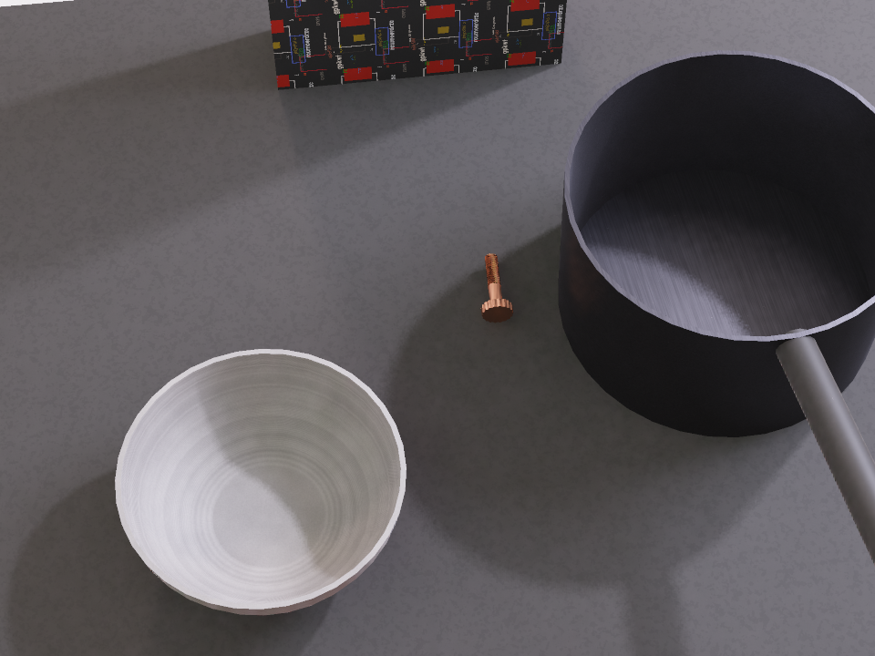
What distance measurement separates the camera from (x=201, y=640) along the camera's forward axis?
1.045 m

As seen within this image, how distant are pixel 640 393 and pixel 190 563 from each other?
27.5 cm

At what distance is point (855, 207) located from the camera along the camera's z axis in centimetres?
115.4

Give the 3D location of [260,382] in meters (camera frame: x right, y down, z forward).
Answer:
(-0.102, 0.031, 1.089)

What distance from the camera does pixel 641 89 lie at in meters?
1.118

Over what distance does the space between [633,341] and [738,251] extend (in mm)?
152

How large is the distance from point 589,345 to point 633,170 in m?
0.139

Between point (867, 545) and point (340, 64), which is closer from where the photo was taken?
point (867, 545)

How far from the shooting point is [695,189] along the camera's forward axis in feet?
3.931

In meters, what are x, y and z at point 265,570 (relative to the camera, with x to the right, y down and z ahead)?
(-0.096, 0.136, 1.061)

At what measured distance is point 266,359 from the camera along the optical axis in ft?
3.535

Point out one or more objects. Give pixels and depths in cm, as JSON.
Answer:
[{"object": "bolt", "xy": [496, 302], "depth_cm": 113.7}, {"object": "pot", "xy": [727, 248], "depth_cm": 117.5}]

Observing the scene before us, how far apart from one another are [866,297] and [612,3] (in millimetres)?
278

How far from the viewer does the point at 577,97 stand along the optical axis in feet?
4.073

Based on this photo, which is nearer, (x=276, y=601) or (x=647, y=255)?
(x=276, y=601)

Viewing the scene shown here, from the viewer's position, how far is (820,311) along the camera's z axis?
3.778ft

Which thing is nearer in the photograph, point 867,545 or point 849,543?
point 867,545

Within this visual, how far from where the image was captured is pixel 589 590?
41.74 inches
